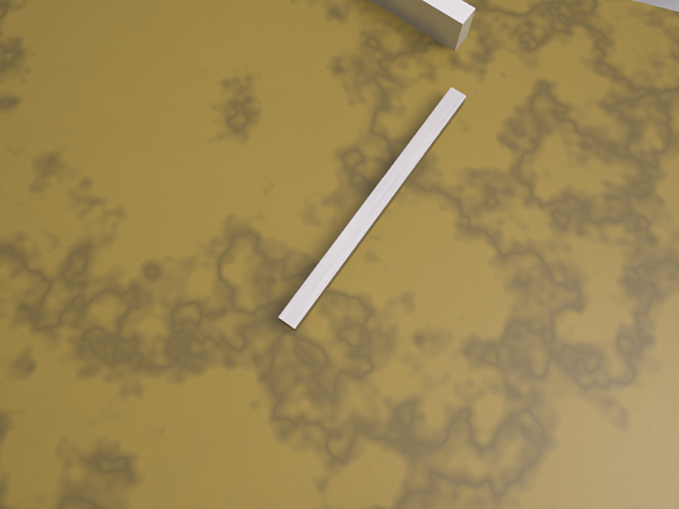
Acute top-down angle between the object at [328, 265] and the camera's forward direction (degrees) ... 36
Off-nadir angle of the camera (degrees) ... 17
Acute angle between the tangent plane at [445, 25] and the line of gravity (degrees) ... 0
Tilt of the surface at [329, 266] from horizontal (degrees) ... 0
